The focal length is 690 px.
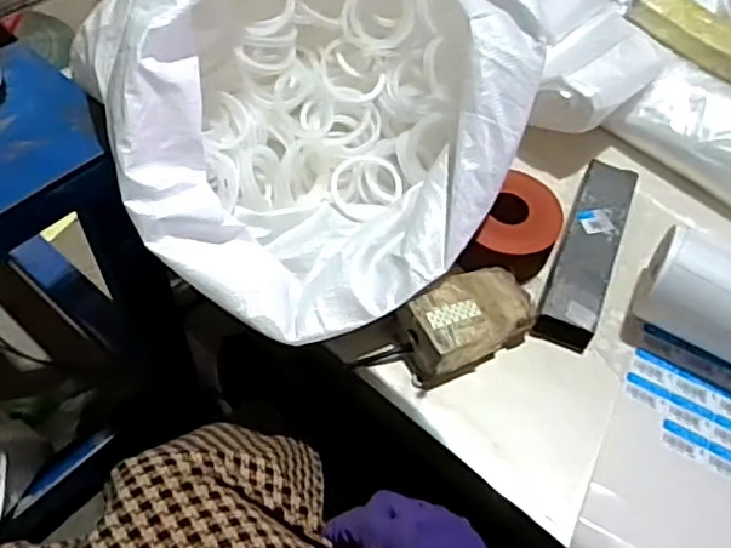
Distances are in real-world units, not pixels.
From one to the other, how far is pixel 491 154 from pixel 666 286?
0.576ft

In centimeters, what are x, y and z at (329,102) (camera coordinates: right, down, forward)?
(-3.3, -15.9, 62.5)

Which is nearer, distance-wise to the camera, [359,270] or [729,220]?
[359,270]

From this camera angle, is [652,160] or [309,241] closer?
[309,241]

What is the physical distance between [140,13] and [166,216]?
0.479 ft

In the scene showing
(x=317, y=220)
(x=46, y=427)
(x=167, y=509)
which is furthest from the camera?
(x=46, y=427)

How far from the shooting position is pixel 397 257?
54.5 cm

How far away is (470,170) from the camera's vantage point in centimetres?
53.9

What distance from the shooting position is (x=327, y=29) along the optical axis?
0.65 meters

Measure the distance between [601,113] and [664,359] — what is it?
0.23 meters

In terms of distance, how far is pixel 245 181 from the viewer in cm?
58.5

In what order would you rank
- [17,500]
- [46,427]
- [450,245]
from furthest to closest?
[46,427], [17,500], [450,245]

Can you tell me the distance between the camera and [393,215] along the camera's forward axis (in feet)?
1.90

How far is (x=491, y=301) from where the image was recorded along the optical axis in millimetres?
560

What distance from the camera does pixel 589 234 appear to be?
2.021ft

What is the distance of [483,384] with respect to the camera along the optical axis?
55.5 centimetres

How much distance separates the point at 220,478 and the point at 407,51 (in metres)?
0.40

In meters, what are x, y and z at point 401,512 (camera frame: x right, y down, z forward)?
(0.026, 0.165, 0.493)

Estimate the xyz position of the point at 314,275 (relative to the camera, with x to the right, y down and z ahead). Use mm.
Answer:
(-41, 0, 552)

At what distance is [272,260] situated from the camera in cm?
56.0

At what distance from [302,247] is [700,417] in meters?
0.34

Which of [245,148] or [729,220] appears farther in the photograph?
[729,220]

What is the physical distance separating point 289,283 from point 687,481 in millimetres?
335
